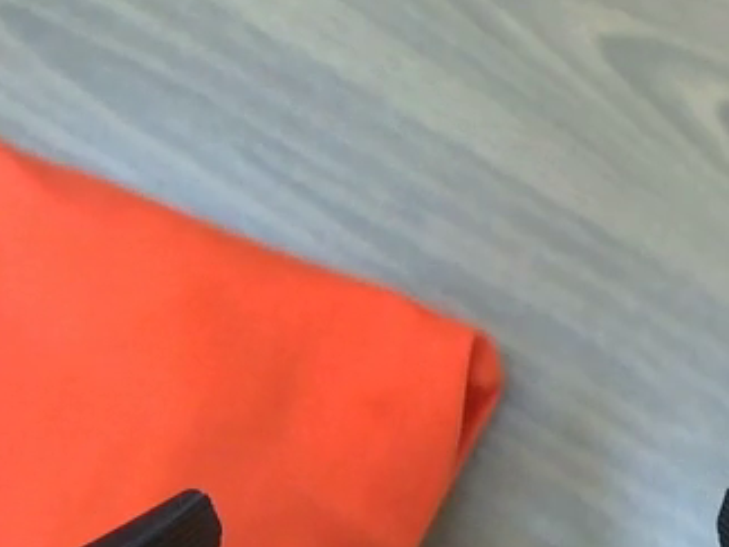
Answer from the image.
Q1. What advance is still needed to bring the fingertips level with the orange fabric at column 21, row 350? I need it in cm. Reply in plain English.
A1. The orange fabric lies ahead of the gripper tips, along the gripper axis, by 6cm.

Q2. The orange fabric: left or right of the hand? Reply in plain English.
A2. Measured against the claw, the orange fabric lies left.

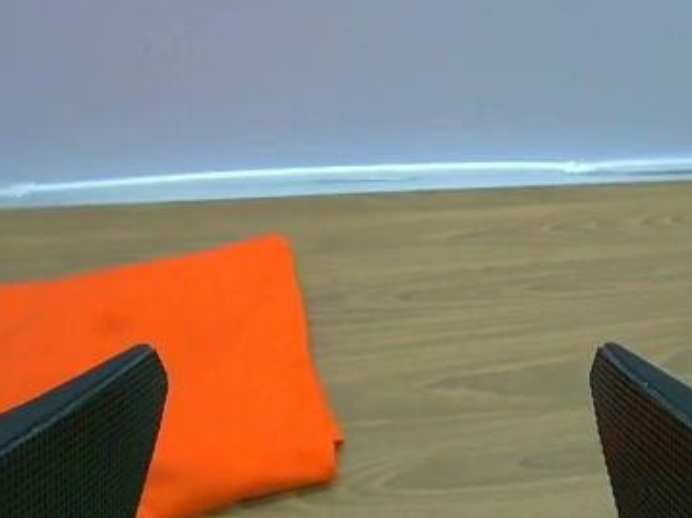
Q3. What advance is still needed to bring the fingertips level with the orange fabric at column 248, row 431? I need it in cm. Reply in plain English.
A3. The orange fabric lies ahead of the gripper tips, along the gripper axis, by 15cm.

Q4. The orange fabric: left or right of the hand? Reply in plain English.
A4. Measured against the claw, the orange fabric lies left.

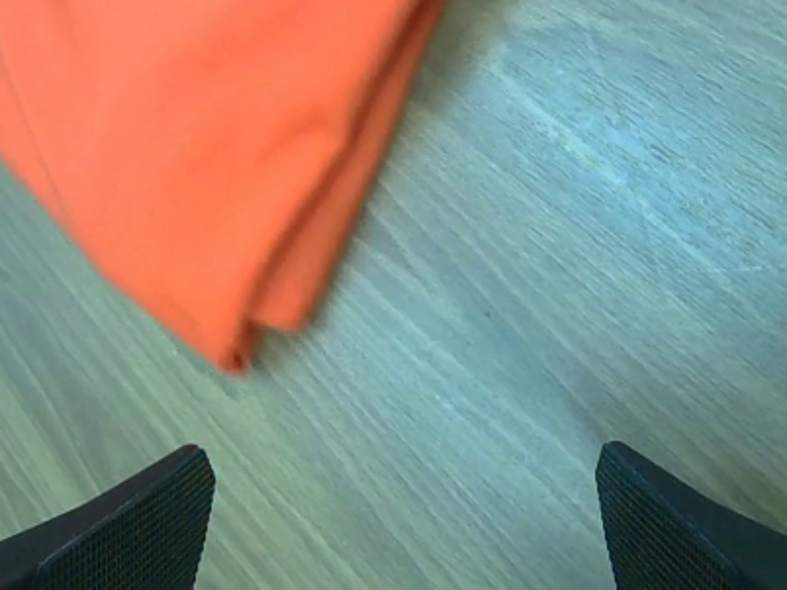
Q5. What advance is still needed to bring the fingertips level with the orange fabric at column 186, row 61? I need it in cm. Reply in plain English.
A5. The orange fabric lies ahead of the gripper tips, along the gripper axis, by 15cm.

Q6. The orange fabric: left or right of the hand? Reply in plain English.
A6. Measured against the claw, the orange fabric lies left.

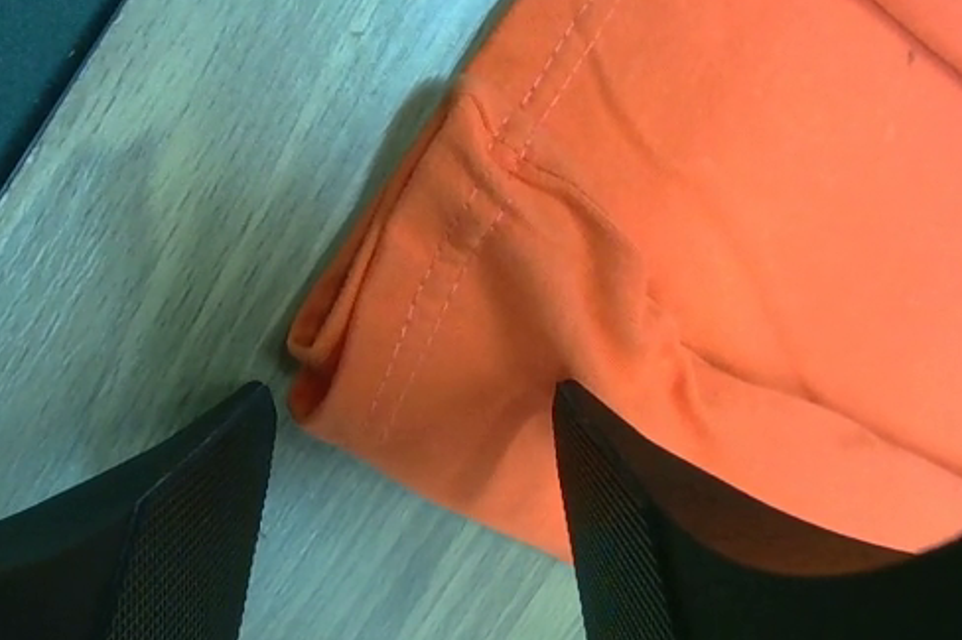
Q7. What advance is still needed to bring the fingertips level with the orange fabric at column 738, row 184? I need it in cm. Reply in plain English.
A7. The orange fabric lies ahead of the gripper tips, along the gripper axis, by 5cm.

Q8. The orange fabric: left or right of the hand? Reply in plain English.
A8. Measured against the claw, the orange fabric lies right.

